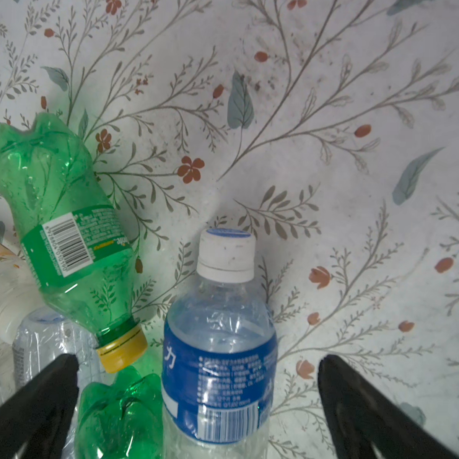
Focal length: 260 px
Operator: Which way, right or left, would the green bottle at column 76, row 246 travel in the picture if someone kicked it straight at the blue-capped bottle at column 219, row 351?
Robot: Right
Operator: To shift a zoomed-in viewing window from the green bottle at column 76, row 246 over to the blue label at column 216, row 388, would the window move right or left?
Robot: Right
